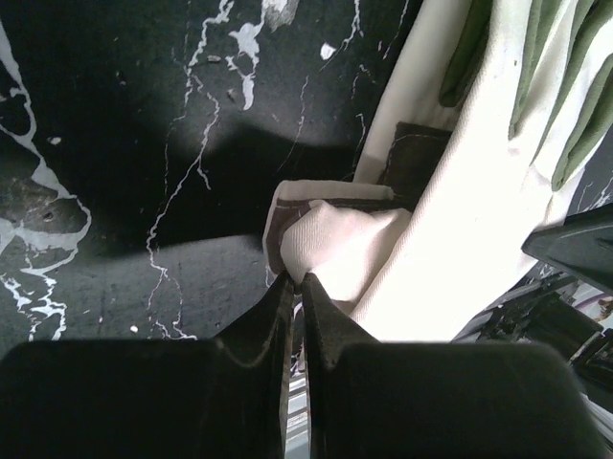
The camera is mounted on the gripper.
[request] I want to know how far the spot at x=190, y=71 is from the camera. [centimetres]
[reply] 11.4 centimetres
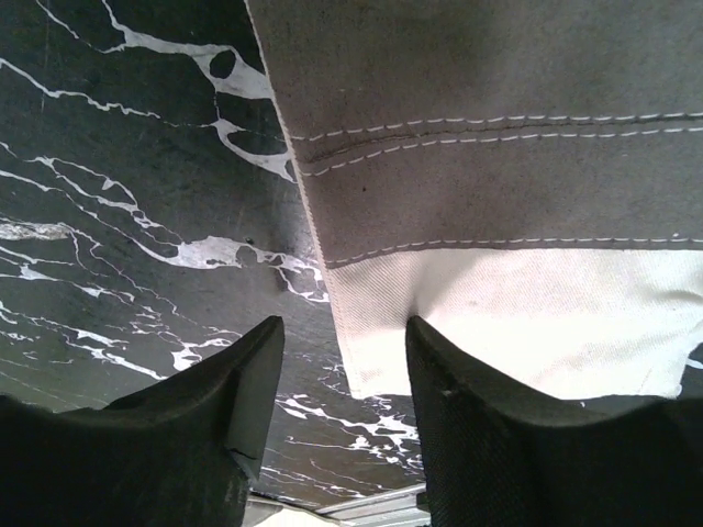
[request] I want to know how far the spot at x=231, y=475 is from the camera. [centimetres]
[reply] 8.6 centimetres
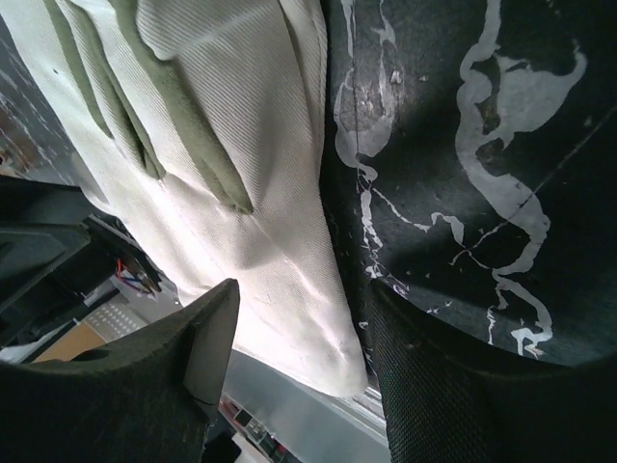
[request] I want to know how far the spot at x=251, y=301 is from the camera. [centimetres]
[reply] 17.7 centimetres
